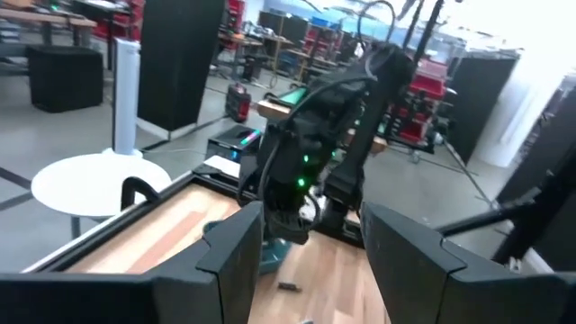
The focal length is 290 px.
distance camera to pixel (307, 278):
0.55 meters
depth diff pixel (310, 281) - pixel (298, 207):
0.11 meters
pixel (282, 55) depth (from camera):
5.39 meters
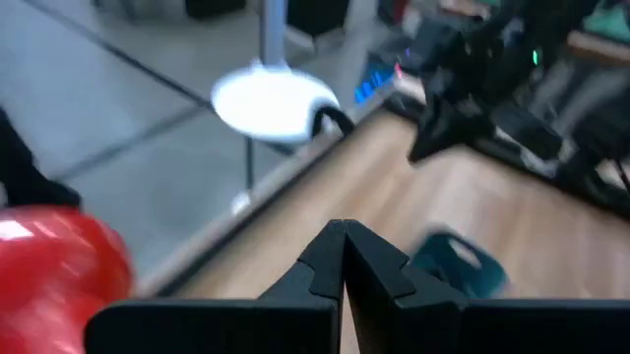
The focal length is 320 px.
distance camera to pixel (199, 203):
1.52 meters
depth diff pixel (157, 44) - pixel (189, 113):
0.64 meters
pixel (153, 279) depth (from camera):
0.36 meters
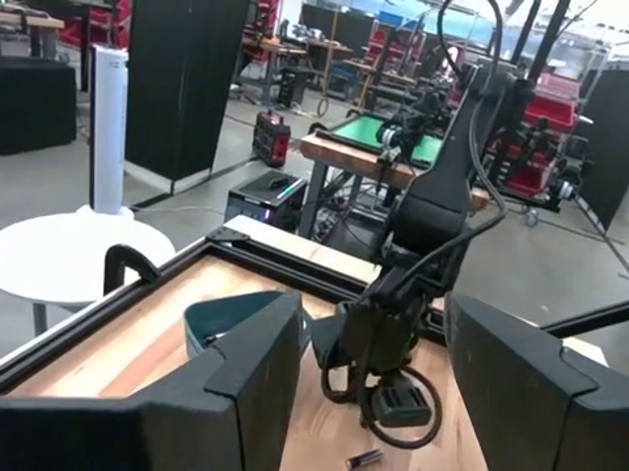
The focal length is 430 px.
distance camera to pixel (147, 204):
2.89 meters
depth diff pixel (569, 52) - pixel (134, 87):
1.61 meters
pixel (627, 172) depth (from camera):
4.13 meters
